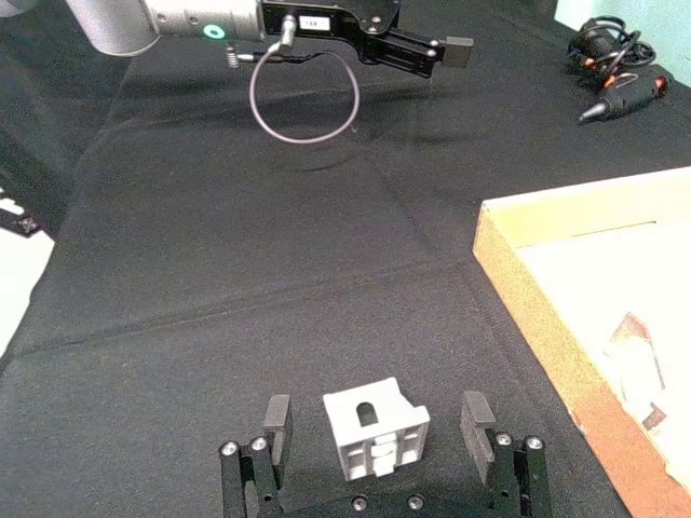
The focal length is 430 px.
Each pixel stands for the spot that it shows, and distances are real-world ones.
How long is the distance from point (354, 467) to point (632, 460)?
0.348 ft

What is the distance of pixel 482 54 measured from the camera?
1.694ft

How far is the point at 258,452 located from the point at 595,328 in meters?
0.19

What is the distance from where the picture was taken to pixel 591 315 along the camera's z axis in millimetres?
235

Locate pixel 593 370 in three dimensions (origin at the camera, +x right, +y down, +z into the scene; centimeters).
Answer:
(10.2, 4.5, 17.2)

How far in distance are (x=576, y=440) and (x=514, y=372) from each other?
0.04m

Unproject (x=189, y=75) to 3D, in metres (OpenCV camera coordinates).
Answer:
(-0.185, -0.220, 0.503)

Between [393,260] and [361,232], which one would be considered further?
[361,232]

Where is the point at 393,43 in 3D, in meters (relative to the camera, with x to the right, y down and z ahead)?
(0.033, -0.144, 0.281)

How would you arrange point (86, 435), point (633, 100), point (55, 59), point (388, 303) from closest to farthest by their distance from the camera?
point (86, 435)
point (388, 303)
point (633, 100)
point (55, 59)

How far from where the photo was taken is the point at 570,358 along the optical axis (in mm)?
187

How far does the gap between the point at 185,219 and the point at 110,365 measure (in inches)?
4.81

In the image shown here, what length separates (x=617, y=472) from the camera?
0.17 m

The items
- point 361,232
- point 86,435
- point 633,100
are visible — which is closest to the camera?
point 86,435

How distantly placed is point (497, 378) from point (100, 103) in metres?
0.93

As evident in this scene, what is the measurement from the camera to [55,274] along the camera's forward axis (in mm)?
279

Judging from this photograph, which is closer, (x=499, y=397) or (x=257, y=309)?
(x=499, y=397)

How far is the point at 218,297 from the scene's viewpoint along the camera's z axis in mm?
257

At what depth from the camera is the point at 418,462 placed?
184 millimetres

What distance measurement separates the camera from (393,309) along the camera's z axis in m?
0.24

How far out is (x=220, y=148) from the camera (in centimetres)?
38.2

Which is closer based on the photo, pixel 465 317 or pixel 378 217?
pixel 465 317

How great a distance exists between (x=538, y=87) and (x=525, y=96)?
1.08 inches
